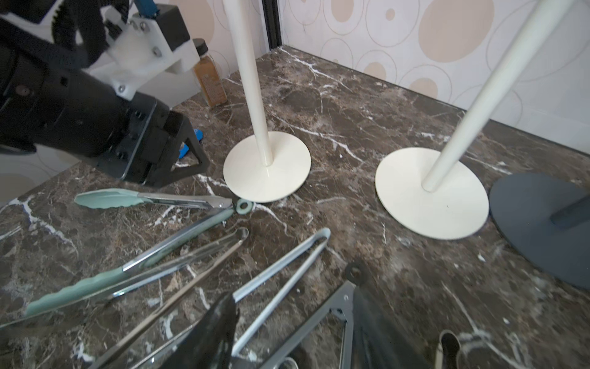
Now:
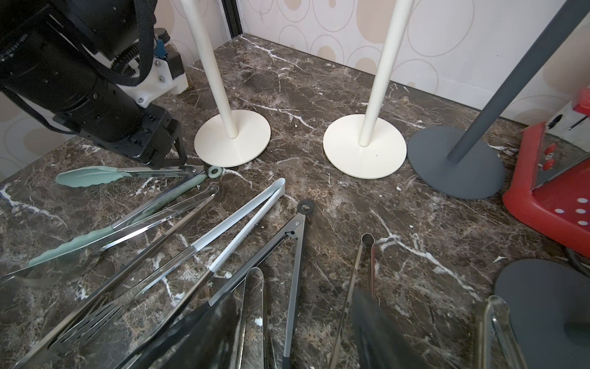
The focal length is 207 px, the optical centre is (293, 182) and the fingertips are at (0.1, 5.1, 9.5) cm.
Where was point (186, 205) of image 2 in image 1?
[209, 249]
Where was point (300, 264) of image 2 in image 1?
[351, 361]
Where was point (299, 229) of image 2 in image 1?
[348, 307]
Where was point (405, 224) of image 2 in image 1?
[496, 317]
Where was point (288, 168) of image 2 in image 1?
[331, 211]
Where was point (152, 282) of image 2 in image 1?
[164, 352]
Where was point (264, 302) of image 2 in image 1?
out of view
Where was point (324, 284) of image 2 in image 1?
out of view
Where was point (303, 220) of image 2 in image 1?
[352, 291]
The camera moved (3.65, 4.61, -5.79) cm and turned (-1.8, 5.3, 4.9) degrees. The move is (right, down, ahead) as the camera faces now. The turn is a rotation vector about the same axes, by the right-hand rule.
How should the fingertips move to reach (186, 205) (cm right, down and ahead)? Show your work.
In image 1: (209, 249)
Lens distortion: small
With the camera's turn undone = (209, 249) rotated by (1.8, -5.3, -4.9) degrees = (193, 252)
Shift in y = 252 - 205 = 47 px
Pixels from centre = 252 - 182 = 70 px
Depth = (focal length · move down - pixels from centre · move ahead) / shift = (207 · 4.61 - 70 · (-5.79)) / 47 = (954.27 - (-405.3)) / 47 = 1359.57 / 47 = 28.9 cm
Right of the camera ≈ -15.0 cm
Down from the camera ≈ 3.0 cm
Offset = (right, down, depth) - fingertips = (-15.0, 3.0, 28.9) - (0.1, 5.1, 9.5) = (-15.1, -2.1, 19.4) cm
Between the fingers? no
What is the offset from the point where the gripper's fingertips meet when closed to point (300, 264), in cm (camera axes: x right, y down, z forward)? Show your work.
In image 1: (351, 361)
Lens distortion: small
With the camera's turn undone = (351, 361) rotated by (1.8, -5.3, -4.9) degrees = (344, 341)
Shift in y = 341 - 264 = 77 px
Pixels from centre = 341 - 182 = 159 px
Depth = (focal length · move down - pixels from centre · move ahead) / shift = (207 · 4.61 - 159 · (-5.79)) / 77 = (954.27 - (-920.61)) / 77 = 1874.88 / 77 = 24.3 cm
Right of the camera ≈ 0.8 cm
Down from the camera ≈ 9.0 cm
Offset = (right, down, depth) - fingertips = (0.8, 9.0, 24.3) - (0.1, 5.1, 9.5) = (0.7, 3.9, 14.8) cm
Between the fingers? no
